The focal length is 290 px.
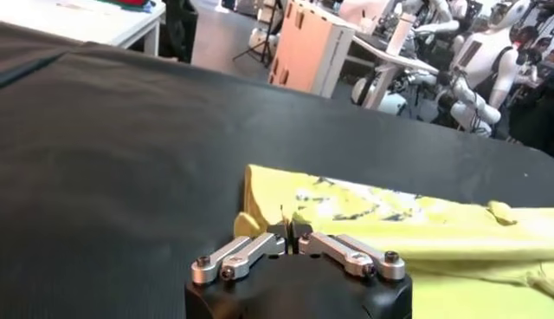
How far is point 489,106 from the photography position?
68.87 inches

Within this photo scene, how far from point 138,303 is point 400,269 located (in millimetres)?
175

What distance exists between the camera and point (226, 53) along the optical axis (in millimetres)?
3347

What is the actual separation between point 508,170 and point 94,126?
0.778m

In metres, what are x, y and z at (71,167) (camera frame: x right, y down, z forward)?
(-0.204, 0.007, 0.279)

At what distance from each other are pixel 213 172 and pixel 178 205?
0.221 ft

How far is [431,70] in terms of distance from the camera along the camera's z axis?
1.453 metres

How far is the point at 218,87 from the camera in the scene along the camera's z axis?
1.736ft

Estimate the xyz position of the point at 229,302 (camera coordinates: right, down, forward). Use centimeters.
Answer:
(-2.3, 6.9, 13.8)

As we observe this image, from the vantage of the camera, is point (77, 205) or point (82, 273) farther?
point (77, 205)

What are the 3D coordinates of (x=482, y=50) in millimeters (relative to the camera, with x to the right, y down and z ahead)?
(1316, -702, 1804)

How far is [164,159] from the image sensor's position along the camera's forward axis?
0.328 m

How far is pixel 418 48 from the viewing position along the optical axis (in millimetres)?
2809

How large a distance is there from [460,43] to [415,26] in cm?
77.8

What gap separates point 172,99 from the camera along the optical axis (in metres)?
0.446

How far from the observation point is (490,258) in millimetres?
291

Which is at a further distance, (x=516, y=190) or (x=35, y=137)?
(x=516, y=190)

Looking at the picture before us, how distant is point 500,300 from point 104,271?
1.207 feet

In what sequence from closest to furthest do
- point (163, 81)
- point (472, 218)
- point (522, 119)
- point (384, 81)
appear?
point (472, 218), point (163, 81), point (384, 81), point (522, 119)

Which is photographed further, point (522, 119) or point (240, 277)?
point (522, 119)

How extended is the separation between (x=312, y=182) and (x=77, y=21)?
0.641 m

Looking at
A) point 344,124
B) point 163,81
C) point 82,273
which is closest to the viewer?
point 82,273

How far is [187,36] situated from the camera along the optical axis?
178.6 cm
